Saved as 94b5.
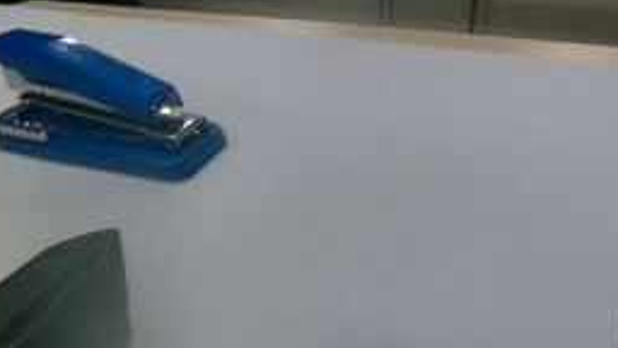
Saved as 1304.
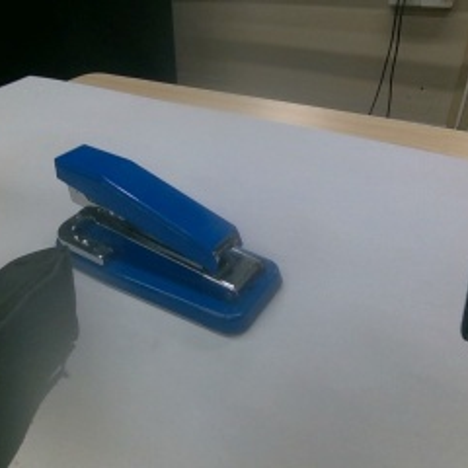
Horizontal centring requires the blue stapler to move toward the right.
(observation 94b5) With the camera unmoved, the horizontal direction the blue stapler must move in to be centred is right.
